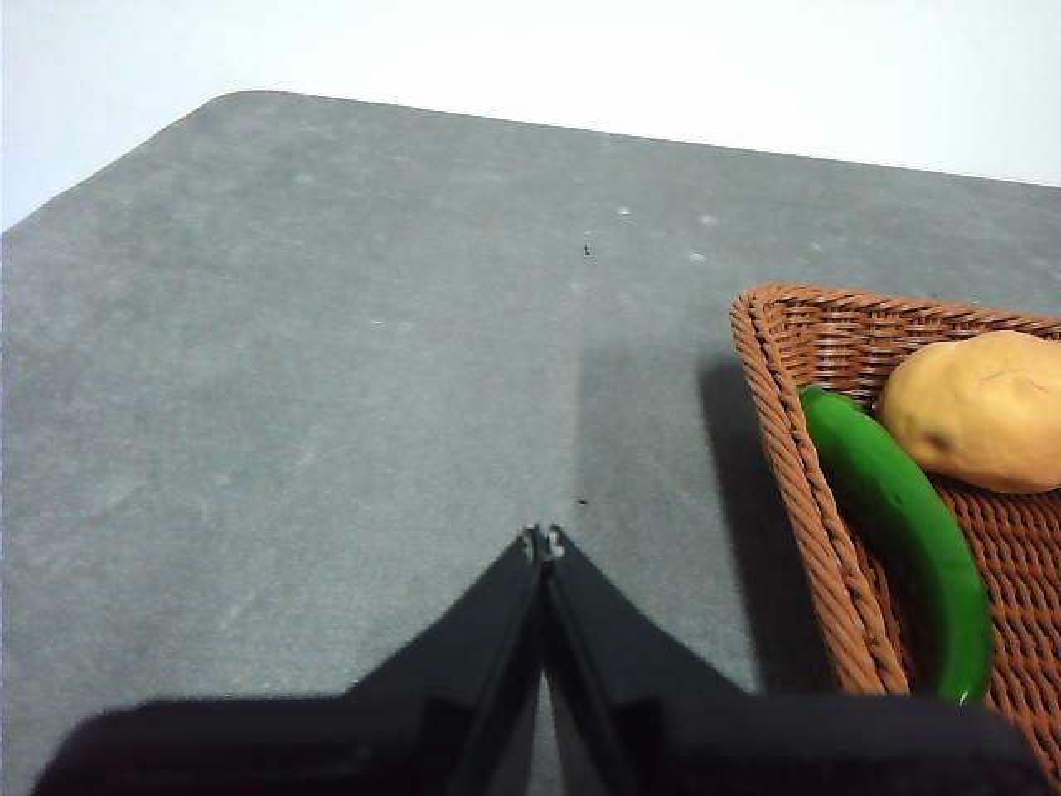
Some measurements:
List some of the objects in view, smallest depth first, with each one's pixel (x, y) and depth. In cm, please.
1. green cucumber: [887, 496], 27.6 cm
2. yellow potato: [983, 410], 28.9 cm
3. brown wicker basket: [788, 337], 34.6 cm

